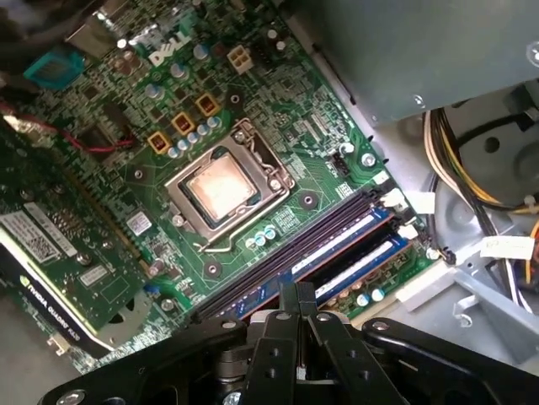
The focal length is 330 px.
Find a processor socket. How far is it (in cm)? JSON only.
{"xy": [238, 179], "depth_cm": 20.0}
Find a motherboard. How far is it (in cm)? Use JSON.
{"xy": [197, 175], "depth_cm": 20.1}
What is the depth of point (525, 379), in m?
0.081
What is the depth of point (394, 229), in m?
0.193
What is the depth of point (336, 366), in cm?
8.5
